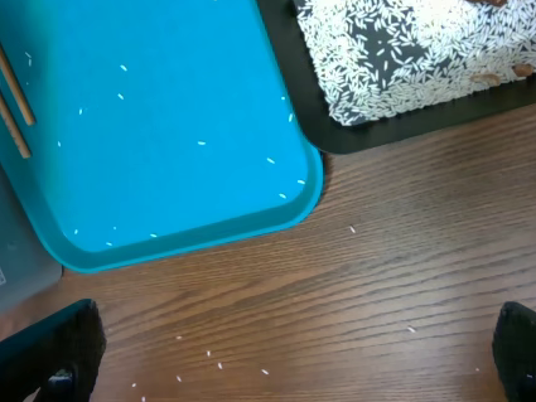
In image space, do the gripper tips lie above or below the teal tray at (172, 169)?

below

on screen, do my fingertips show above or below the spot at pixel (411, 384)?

above

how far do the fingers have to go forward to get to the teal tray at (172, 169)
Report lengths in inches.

9.4 in

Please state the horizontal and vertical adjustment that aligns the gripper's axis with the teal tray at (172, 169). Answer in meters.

0.105 m to the left, 0.067 m down

